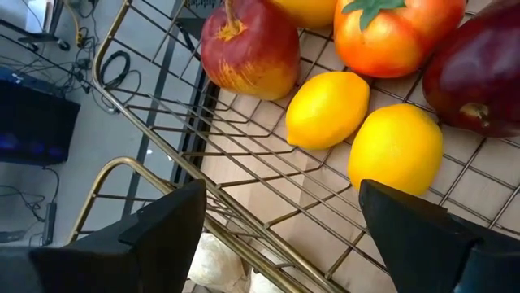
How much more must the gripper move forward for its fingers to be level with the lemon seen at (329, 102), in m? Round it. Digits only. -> 0.09
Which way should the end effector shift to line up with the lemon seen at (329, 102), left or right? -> right
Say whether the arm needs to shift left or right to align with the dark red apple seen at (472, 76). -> right
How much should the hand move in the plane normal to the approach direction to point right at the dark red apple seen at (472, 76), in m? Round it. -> 0.10 right; 0.04 up
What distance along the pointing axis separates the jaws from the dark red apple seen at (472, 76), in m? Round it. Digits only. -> 0.05
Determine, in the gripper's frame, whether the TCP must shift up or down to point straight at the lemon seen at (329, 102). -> up
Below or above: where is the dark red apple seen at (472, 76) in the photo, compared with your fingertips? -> above
